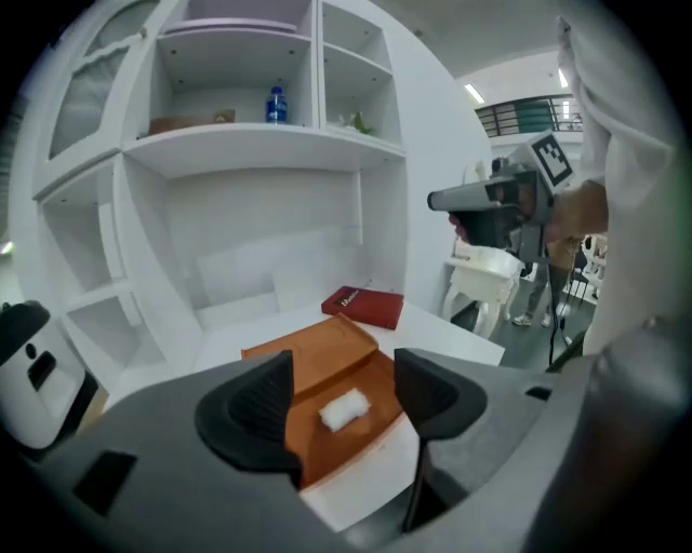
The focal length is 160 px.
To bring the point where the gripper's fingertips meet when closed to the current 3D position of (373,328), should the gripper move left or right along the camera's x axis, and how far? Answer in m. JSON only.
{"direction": "right", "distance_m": 0.076}

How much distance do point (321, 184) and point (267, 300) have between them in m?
0.49

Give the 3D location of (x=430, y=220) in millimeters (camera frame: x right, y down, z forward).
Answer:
(535, -335, 925)

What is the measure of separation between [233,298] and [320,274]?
0.34 meters

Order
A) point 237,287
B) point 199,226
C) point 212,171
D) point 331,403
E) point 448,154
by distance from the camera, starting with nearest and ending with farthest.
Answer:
1. point 331,403
2. point 212,171
3. point 199,226
4. point 237,287
5. point 448,154

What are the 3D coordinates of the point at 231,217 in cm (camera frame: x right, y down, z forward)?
(-37.6, -18.8, 46.1)

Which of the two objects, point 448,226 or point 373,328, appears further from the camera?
point 448,226

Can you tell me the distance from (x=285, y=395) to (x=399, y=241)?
0.55 m

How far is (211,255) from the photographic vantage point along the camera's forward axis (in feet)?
1.50

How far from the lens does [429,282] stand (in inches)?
43.36

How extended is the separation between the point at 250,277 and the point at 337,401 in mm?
503

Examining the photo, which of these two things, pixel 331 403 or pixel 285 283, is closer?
pixel 331 403

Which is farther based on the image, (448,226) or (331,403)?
(448,226)

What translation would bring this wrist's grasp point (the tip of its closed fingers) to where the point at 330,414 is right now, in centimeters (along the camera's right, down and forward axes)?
(-3.1, 16.1, 9.3)

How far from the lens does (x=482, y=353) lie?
0.32 m

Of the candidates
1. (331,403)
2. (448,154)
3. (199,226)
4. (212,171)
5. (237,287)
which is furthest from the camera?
(448,154)

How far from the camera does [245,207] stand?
1.562ft

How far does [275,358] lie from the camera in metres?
0.07

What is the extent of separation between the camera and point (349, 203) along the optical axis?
0.67 metres

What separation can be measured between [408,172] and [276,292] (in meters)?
0.60

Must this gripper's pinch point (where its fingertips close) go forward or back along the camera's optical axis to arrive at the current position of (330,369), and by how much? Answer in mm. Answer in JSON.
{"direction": "forward", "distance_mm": 154}

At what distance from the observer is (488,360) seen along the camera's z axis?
0.972 ft

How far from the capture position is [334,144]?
34.6 centimetres

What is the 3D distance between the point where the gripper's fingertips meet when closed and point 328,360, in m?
0.21

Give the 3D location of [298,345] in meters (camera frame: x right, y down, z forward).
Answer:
(-0.097, 0.149, 0.318)

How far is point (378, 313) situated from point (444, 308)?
1144 mm

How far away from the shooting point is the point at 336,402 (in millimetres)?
224
